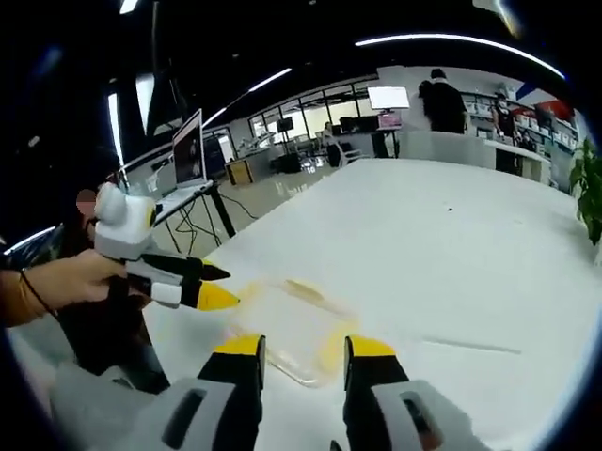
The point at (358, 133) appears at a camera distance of 336.3 cm.
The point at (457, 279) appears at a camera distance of 21.6 cm.
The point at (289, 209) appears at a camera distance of 58.5 cm.
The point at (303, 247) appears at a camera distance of 38.9 cm.
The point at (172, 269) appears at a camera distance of 20.4 cm.
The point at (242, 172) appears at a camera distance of 414.9 cm.
